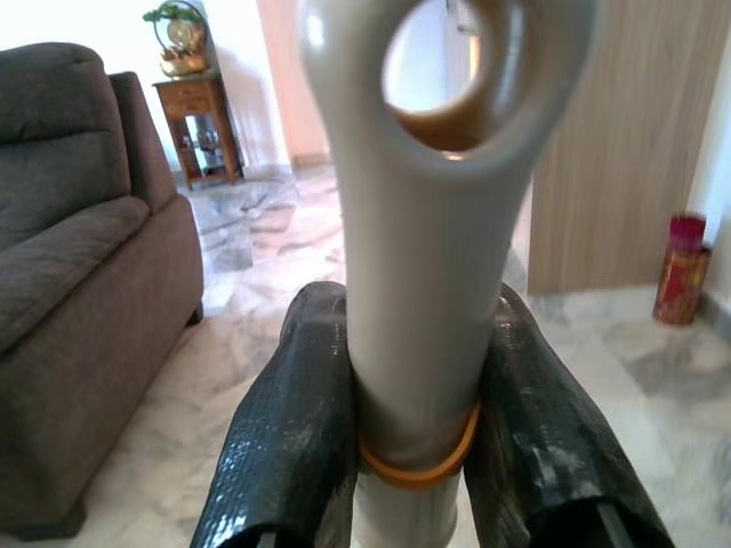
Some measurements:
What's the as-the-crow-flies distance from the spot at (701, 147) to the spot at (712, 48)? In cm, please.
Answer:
25.7
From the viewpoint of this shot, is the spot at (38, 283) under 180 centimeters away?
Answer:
Yes.
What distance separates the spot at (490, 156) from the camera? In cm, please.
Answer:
6.7
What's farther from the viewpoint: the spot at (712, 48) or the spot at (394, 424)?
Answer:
spot at (712, 48)
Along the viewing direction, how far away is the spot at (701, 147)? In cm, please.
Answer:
130.5
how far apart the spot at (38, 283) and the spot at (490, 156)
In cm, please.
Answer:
106.1
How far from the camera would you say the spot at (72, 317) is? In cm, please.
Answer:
94.9
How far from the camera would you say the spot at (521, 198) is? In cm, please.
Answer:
7.2
